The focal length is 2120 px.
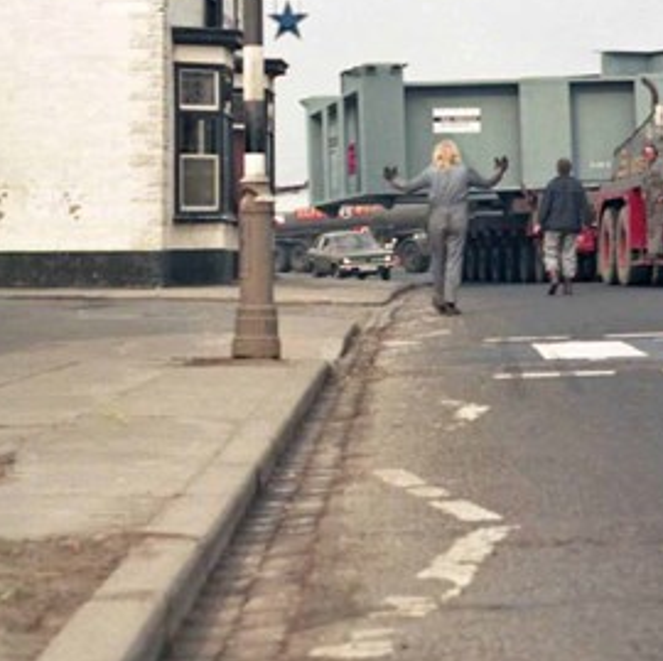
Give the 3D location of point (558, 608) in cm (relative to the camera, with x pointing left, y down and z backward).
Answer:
(-63, 77, -595)

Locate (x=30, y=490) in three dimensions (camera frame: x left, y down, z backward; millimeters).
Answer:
(1091, 575, -7833)

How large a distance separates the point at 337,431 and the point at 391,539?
12.6 ft

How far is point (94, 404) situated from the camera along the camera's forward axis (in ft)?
37.1

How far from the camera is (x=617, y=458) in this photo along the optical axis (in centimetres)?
910

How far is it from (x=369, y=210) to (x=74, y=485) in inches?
1458

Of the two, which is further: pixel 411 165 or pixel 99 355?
pixel 411 165

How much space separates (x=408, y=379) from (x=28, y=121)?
20863 millimetres

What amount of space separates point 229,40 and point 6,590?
1157 inches

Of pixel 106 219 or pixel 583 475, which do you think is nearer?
pixel 583 475

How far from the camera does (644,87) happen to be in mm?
37216

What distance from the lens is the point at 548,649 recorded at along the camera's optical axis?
17.8 feet

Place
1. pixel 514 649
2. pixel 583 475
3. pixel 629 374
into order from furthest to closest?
1. pixel 629 374
2. pixel 583 475
3. pixel 514 649

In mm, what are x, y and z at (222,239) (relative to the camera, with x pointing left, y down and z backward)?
(1797, -1496, -34967)

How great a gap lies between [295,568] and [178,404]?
4437 millimetres

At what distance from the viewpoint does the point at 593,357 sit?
590 inches

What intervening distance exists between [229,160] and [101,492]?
2779 cm

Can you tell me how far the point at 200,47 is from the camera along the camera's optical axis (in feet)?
114

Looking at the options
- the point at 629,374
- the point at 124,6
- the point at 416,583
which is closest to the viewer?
the point at 416,583

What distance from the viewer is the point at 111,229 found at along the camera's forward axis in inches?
1327

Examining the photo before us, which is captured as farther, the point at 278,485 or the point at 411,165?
the point at 411,165

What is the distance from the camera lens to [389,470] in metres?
9.17

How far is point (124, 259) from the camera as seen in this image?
110 feet
